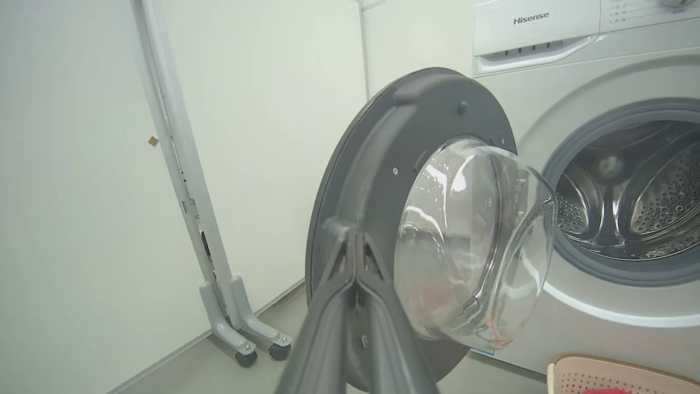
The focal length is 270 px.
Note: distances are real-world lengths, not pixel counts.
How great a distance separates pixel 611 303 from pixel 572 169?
0.27m

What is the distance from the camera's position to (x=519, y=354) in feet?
1.93

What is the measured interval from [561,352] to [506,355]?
112mm

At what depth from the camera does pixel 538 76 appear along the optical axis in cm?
45.0

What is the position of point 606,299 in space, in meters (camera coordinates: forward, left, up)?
(0.489, -0.495, -0.172)

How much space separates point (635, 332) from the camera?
1.537 ft

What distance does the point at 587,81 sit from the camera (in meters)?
0.41

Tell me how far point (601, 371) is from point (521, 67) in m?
0.61

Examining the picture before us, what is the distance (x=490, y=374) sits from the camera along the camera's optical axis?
0.61 m

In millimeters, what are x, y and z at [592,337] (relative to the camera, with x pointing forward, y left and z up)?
(505, -483, -254)

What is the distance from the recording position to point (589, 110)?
0.43m

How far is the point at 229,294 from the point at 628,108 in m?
1.05

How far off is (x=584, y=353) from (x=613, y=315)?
97mm

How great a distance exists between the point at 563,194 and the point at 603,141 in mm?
113

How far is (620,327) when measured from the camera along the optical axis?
1.570ft

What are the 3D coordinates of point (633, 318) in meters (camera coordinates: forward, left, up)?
(0.468, -0.533, -0.203)

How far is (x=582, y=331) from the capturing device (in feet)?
1.68

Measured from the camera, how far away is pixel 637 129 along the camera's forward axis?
0.41 metres
